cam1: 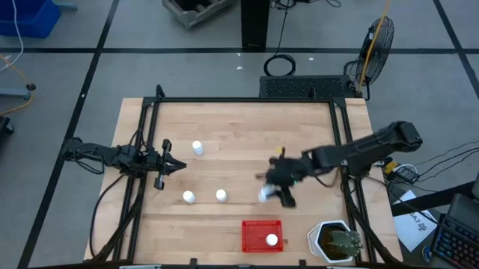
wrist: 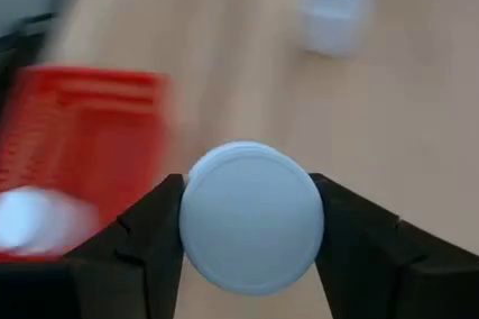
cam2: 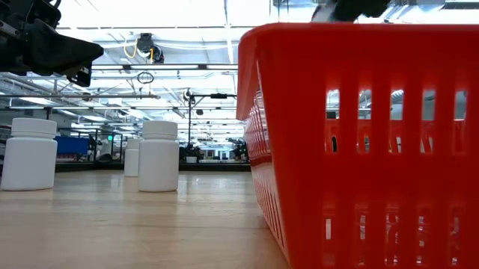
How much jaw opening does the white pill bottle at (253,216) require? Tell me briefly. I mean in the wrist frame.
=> Around 1.4 inches, I'd say.
